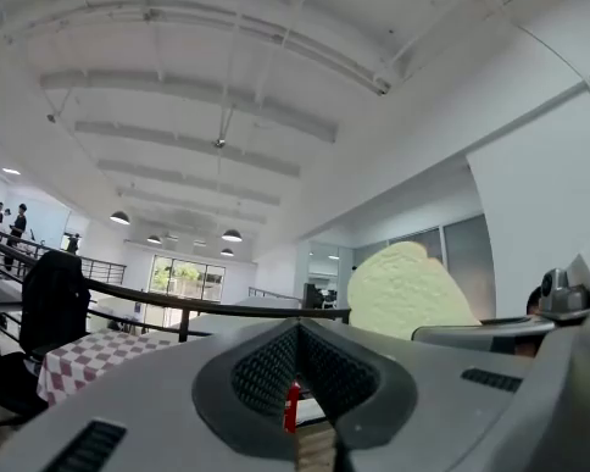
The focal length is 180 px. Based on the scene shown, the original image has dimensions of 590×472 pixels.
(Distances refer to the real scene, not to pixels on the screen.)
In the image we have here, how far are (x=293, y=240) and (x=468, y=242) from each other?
126.25 inches

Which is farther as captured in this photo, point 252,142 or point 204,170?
point 204,170

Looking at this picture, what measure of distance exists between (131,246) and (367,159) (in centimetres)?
854.9

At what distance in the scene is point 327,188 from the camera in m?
2.742

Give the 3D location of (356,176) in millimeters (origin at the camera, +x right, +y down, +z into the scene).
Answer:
(746, -724, 2097)

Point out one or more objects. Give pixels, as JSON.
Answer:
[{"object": "bread", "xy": [408, 286]}]

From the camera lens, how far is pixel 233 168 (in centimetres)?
399.4

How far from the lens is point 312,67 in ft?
5.604

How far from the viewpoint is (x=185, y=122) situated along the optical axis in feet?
8.934

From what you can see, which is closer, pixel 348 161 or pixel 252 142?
pixel 348 161

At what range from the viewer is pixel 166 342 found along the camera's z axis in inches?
37.03

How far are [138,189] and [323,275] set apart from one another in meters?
6.283

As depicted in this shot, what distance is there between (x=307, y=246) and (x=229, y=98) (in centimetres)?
325.4

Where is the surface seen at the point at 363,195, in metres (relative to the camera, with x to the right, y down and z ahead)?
(0.761, -0.444, 1.927)

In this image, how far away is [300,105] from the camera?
2283 millimetres

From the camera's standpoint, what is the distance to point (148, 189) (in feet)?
15.859

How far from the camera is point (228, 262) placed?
674.1 centimetres

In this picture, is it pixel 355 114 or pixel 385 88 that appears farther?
pixel 355 114
